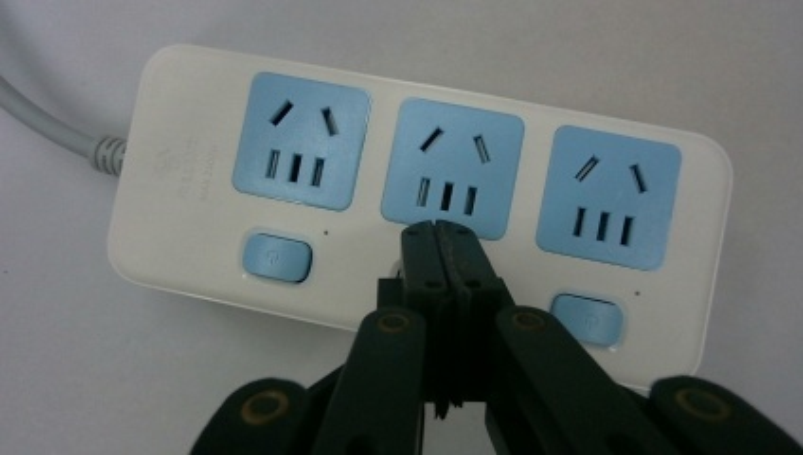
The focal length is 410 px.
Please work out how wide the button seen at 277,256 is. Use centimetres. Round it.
1 centimetre
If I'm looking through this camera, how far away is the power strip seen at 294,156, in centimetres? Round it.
12 centimetres
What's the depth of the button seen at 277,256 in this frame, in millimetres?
114 millimetres
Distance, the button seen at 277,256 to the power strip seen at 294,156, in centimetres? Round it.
3 centimetres
